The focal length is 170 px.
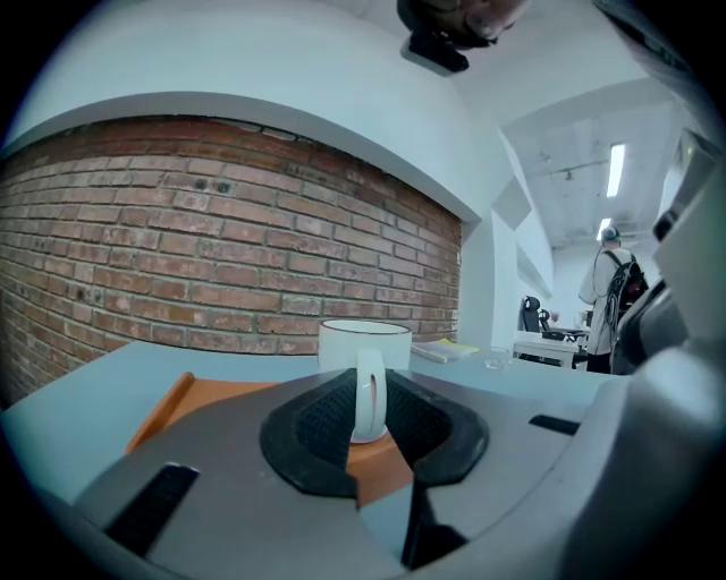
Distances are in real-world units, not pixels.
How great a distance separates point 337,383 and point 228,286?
43.9 cm

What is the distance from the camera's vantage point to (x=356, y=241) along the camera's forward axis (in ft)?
1.81

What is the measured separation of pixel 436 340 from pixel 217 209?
94.1cm

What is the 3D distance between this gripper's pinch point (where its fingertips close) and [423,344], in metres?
0.61

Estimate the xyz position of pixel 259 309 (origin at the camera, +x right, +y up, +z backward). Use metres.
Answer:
(-0.276, -0.055, -0.406)

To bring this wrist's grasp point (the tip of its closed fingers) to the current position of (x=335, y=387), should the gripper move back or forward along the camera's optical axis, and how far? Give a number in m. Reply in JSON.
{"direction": "back", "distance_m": 0.030}

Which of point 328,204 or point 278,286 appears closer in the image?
point 278,286

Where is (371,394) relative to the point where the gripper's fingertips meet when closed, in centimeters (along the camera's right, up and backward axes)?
(-0.4, -1.1, 1.5)

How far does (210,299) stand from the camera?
1.128 feet

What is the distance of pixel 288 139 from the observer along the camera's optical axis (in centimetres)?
42.6

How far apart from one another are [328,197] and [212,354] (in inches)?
21.82

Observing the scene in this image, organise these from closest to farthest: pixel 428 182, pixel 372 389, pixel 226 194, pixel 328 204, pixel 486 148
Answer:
pixel 372 389 < pixel 226 194 < pixel 328 204 < pixel 428 182 < pixel 486 148

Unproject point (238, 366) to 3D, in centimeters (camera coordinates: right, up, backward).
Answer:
(-28.1, -17.3, -31.3)

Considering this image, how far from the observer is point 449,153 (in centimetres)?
62.7

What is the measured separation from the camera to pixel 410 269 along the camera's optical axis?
26.26 inches

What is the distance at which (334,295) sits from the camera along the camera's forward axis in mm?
511

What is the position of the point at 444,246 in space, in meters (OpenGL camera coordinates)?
(0.387, 0.210, -0.787)

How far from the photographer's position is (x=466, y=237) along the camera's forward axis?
2.751 ft

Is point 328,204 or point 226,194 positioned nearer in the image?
point 226,194

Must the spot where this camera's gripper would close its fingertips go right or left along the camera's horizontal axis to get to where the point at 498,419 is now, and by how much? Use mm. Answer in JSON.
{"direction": "right", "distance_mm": 42}

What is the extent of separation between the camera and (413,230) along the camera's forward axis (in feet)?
2.24

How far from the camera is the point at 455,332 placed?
831 millimetres

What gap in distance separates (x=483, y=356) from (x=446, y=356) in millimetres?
186

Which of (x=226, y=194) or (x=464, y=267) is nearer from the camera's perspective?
(x=226, y=194)

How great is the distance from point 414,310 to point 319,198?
0.54m

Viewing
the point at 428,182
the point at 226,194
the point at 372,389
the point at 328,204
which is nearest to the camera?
the point at 372,389

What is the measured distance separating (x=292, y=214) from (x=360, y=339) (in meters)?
0.47
